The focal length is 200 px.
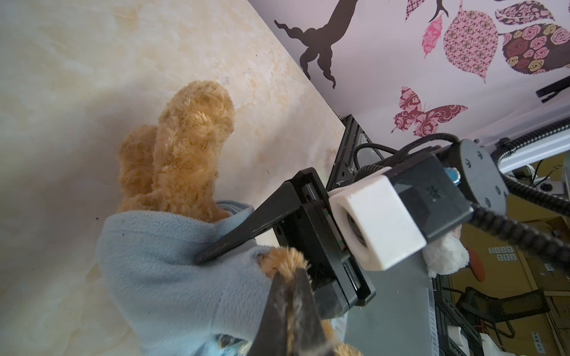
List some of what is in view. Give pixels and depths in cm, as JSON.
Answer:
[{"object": "paw", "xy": [285, 257], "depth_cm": 9.7}]

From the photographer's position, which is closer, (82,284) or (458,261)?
(82,284)

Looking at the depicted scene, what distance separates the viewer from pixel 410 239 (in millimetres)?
84

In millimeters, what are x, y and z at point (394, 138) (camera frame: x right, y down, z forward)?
(358, -99, 671)

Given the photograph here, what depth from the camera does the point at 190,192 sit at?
148mm

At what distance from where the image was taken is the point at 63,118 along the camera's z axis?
0.208m

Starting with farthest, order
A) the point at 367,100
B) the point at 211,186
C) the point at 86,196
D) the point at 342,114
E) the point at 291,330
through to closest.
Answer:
the point at 342,114 > the point at 367,100 > the point at 86,196 > the point at 211,186 > the point at 291,330

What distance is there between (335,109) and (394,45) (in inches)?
8.99

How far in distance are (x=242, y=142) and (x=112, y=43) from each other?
0.208m

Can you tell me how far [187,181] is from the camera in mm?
148

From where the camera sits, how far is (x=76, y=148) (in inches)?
8.13

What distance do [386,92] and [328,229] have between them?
0.580m

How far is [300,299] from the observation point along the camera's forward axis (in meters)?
0.072

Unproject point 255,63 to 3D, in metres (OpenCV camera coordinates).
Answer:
(-0.072, -0.221, 0.444)

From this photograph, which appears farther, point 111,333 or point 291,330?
point 111,333

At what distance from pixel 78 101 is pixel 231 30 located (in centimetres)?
31.8

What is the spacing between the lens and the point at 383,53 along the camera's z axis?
1.763 feet

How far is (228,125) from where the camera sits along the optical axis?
0.545ft
